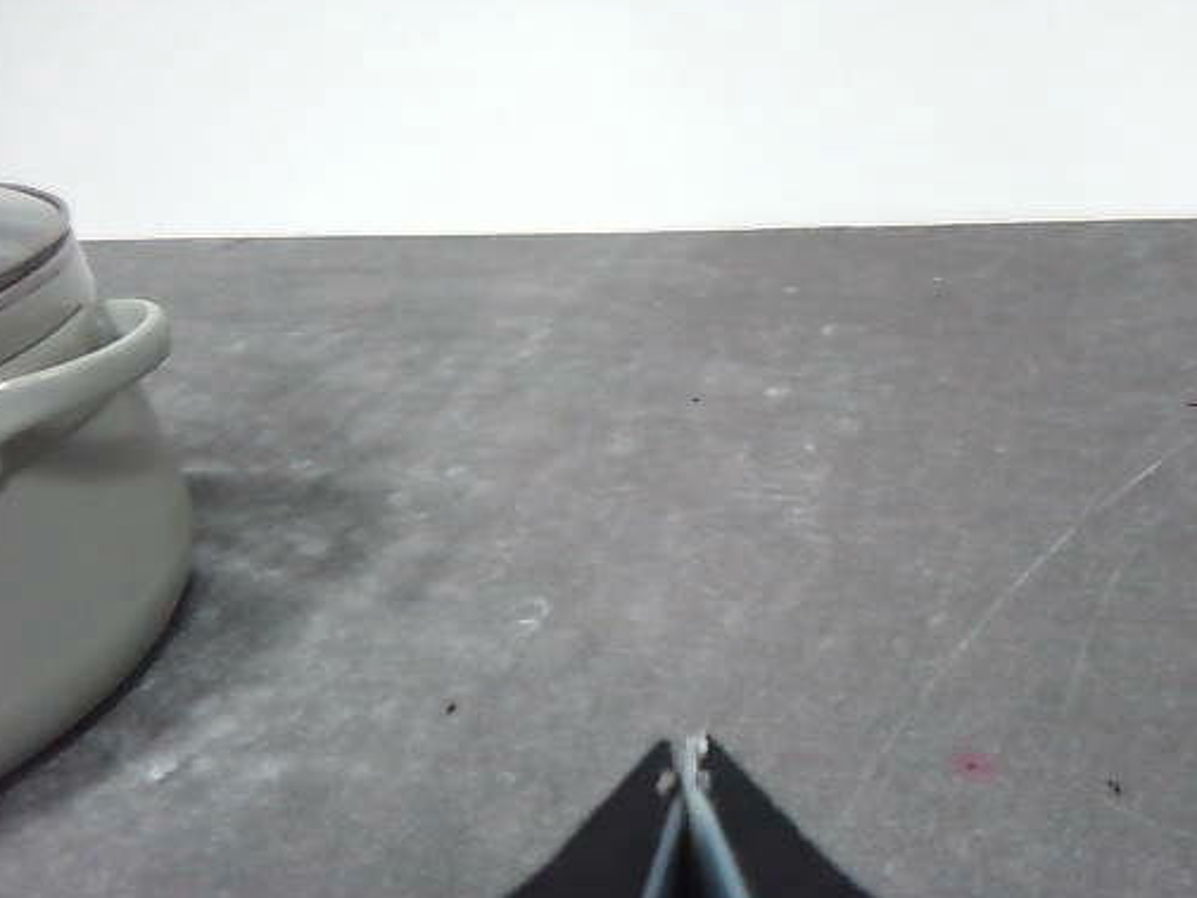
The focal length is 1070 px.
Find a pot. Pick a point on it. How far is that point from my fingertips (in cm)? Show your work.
Where the fingertips would meet: at (685, 766), depth ≈ 13.4 cm
Pot: at (53, 516), depth ≈ 29.9 cm
Ahead = object depth − fingertip depth = 29.9 − 13.4 = 16.5 cm
Right of the fingertips ≈ -17.6 cm
Down from the fingertips ≈ -3.8 cm
Distance = √(ahead² + right² + down²) = √(16.5² + (-17.6)² + (-3.8)²) = 24.4 cm
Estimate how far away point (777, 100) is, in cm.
71.3
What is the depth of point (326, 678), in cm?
35.8
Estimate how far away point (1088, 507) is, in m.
0.408
